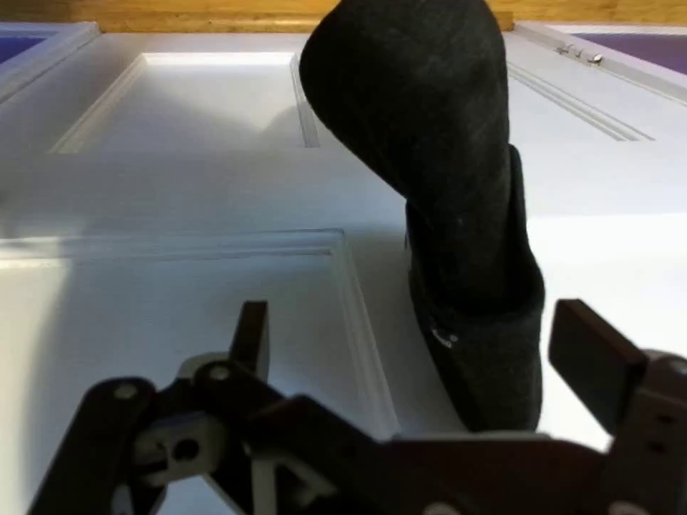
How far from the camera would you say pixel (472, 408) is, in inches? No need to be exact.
10 inches
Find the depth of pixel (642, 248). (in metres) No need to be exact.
0.46 metres
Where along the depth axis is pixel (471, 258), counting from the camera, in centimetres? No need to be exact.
22 centimetres
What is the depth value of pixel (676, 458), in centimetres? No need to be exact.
9 centimetres
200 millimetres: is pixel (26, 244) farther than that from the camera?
Yes
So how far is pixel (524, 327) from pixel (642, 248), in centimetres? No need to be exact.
30 centimetres
